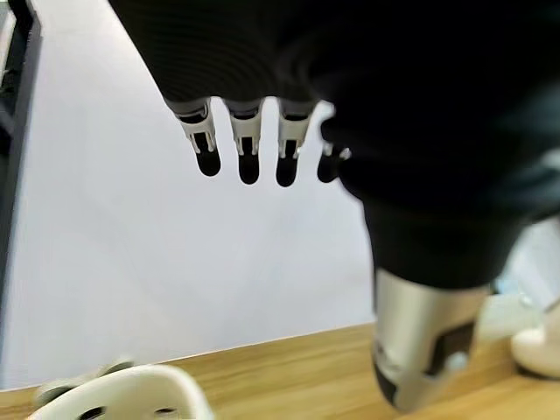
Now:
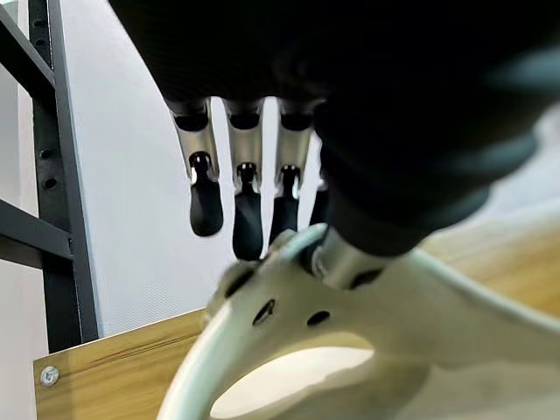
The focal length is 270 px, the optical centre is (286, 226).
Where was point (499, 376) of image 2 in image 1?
out of view
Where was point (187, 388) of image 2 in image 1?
out of view
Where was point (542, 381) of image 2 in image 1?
out of view
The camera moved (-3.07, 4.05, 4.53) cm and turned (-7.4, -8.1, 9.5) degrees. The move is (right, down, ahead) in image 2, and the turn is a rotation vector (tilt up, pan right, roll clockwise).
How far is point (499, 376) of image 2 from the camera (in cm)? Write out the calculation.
Match in image 1: out of view, so can't triangulate
Depth by eye ~ 12.1 cm
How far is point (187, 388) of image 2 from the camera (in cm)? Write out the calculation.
Match in image 1: out of view, so can't triangulate
Depth by eye ~ 11.8 cm
